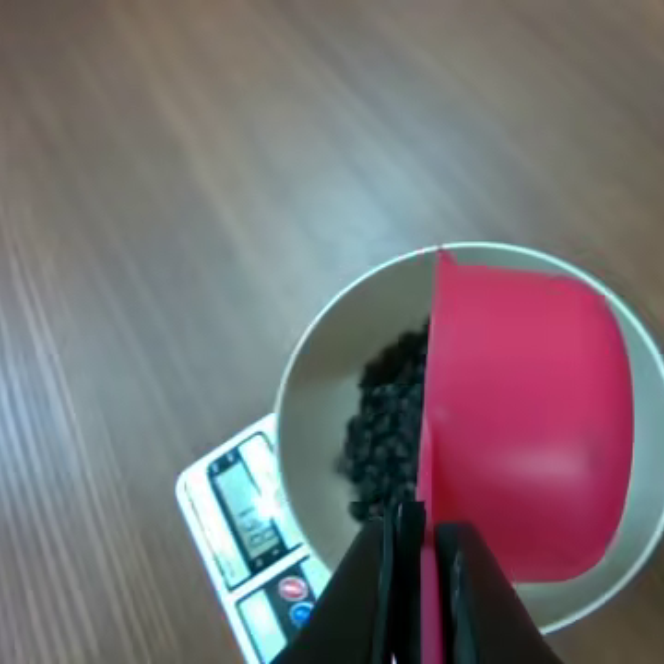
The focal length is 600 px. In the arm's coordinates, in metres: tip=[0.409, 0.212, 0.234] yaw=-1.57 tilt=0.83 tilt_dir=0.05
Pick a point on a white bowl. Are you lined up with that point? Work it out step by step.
White bowl: at (380, 307)
Going straight down, the gripper lands at: (420, 550)
Error right in the image ≈ -0.030 m
Error up in the image ≈ 0.120 m
Image right, in the arm's axes = (cos(yaw), sin(yaw)) = (cos(-1.57), sin(-1.57)) = (0.001, -1.000)
Image up, in the arm's axes = (-sin(yaw), cos(yaw)) = (1.000, 0.001)
Move = error right × image right + error up × image up = -0.030 × (0.001, -1.000) + 0.120 × (1.000, 0.001) = (0.120, 0.030) m
Target = tip + move = (0.409, 0.212) + (0.120, 0.030) = (0.529, 0.242) m
Distance to move = √(0.120² + 0.030²) = 0.124 m
Lined up (within 0.02 m)? 0.124 ≥ 0.02, so no
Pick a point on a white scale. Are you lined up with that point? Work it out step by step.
White scale: at (270, 578)
Going straight down, the gripper lands at: (420, 550)
Error right in the image ≈ -0.093 m
Error up in the image ≈ -0.004 m
Image right, in the arm's axes = (cos(yaw), sin(yaw)) = (cos(-1.57), sin(-1.57)) = (0.001, -1.000)
Image up, in the arm's axes = (-sin(yaw), cos(yaw)) = (1.000, 0.001)
Move = error right × image right + error up × image up = -0.093 × (0.001, -1.000) + (-0.004) × (1.000, 0.001) = (-0.004, 0.093) m
Target = tip + move = (0.409, 0.212) + (-0.004, 0.093) = (0.405, 0.305) m
Distance to move = √((-0.004)² + 0.093²) = 0.093 m
Lined up (within 0.02 m)? 0.093 ≥ 0.02, so no
